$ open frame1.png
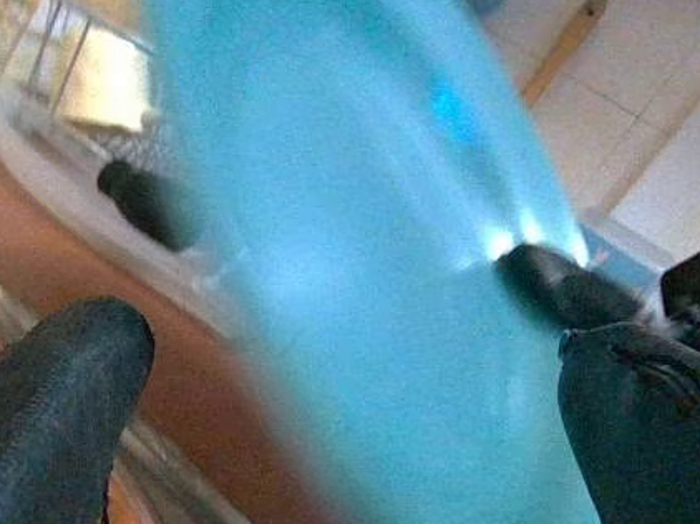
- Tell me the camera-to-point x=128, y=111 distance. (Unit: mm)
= 505
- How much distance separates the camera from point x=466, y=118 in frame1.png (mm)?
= 250
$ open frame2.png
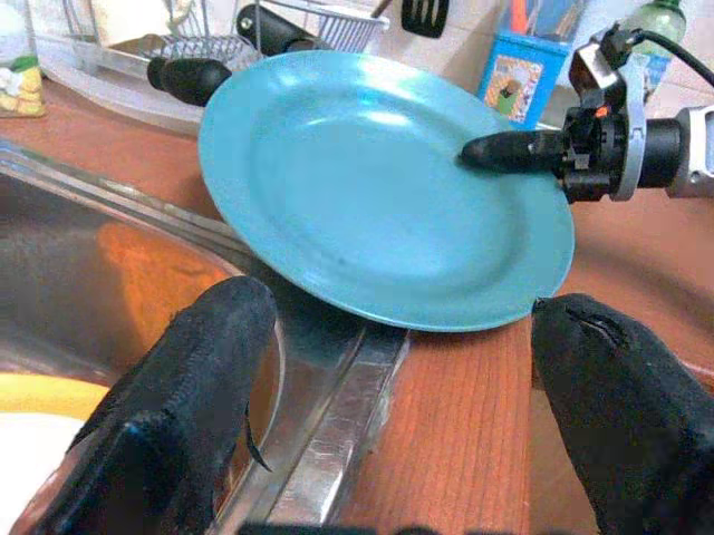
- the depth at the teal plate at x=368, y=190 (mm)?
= 283
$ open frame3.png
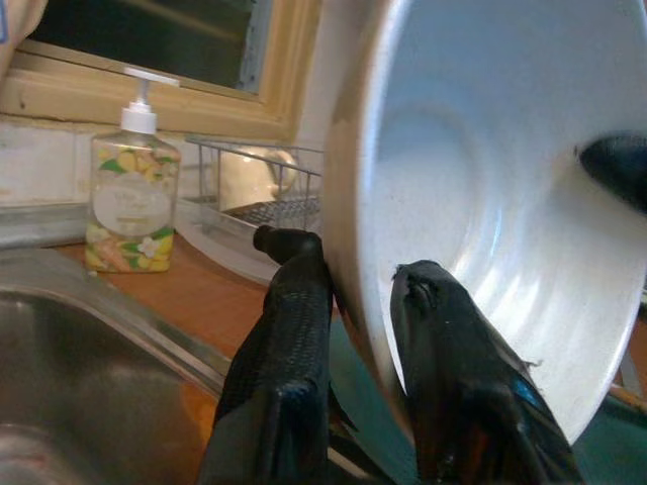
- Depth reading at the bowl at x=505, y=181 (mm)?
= 164
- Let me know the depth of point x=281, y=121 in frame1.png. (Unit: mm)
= 183
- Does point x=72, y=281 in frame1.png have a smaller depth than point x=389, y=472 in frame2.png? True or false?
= False.
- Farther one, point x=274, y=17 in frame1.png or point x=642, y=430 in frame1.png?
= point x=274, y=17 in frame1.png
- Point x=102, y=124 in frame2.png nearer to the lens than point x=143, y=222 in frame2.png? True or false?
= False.
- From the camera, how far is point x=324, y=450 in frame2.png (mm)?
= 161
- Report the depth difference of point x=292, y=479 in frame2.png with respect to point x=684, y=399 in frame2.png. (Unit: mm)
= 88
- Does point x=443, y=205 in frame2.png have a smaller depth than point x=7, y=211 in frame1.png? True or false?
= True.
